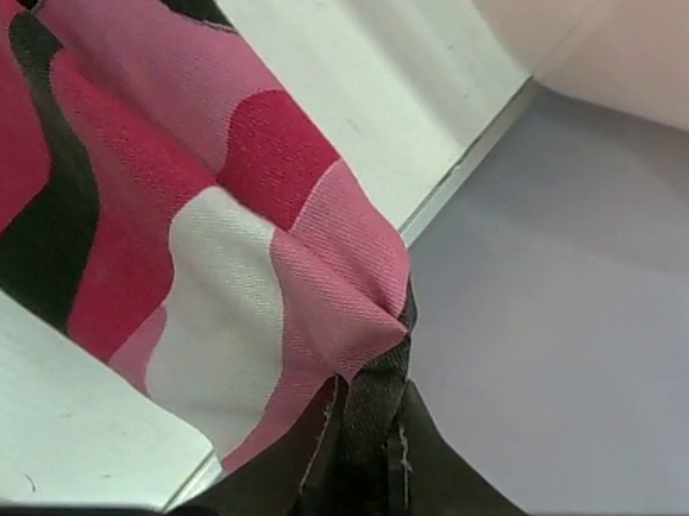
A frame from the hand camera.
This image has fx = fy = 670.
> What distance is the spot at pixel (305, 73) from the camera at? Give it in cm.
Maybe 24.7 centimetres.
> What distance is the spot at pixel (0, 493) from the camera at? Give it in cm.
Maybe 24.2 centimetres.
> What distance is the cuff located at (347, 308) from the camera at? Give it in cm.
Maybe 13.1 centimetres.
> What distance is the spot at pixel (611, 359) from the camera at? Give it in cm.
Maybe 24.1 centimetres.
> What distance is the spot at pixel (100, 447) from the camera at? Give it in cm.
Maybe 25.5 centimetres.
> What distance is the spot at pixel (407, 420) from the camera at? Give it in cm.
Maybe 11.3 centimetres.
